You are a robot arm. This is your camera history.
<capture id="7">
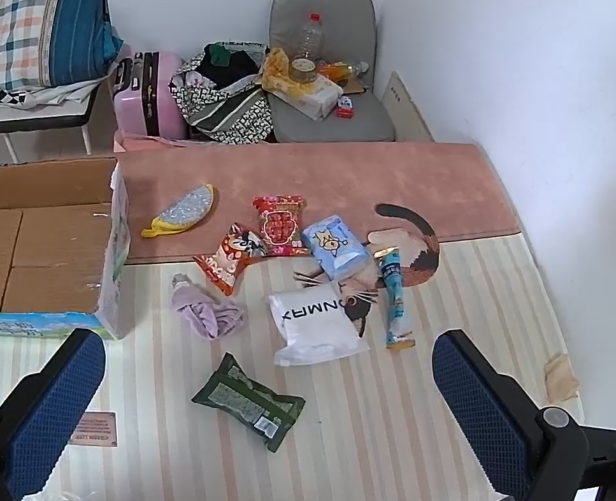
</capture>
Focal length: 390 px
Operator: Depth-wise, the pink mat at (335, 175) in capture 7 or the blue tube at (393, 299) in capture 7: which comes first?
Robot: the blue tube
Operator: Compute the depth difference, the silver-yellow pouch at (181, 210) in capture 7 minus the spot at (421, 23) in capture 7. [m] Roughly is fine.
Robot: -0.40 meters
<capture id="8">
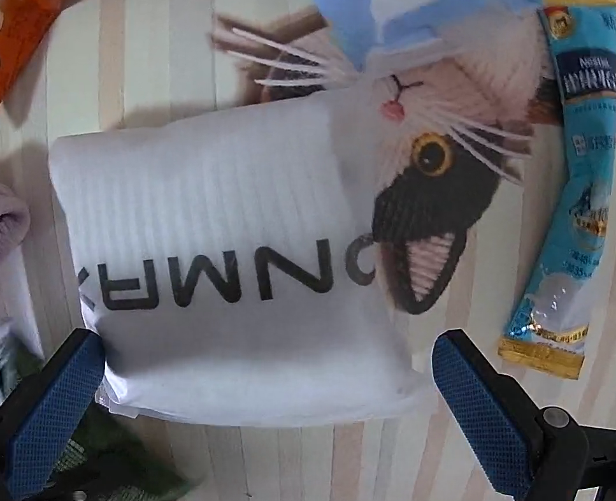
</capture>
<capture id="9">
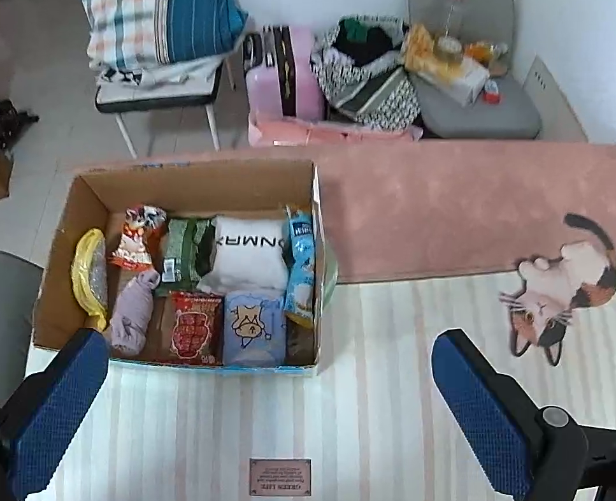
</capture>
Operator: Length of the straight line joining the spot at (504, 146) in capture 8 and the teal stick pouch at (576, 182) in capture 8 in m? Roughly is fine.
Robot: 0.04 meters
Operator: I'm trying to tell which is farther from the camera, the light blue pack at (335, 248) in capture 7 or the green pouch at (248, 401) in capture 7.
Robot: the light blue pack
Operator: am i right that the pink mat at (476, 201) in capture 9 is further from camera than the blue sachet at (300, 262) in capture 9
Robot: yes
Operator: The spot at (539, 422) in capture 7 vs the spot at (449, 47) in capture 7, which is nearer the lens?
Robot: the spot at (539, 422) in capture 7
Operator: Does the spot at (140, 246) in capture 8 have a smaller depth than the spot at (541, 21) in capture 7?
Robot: yes
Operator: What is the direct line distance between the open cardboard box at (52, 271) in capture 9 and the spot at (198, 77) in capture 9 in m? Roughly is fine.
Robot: 0.88 meters
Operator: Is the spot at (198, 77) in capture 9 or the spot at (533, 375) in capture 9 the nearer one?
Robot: the spot at (533, 375) in capture 9
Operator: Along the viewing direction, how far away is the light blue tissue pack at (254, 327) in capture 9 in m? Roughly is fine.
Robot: 0.44 meters
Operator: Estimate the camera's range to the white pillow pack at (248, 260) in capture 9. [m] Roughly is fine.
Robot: 0.46 meters
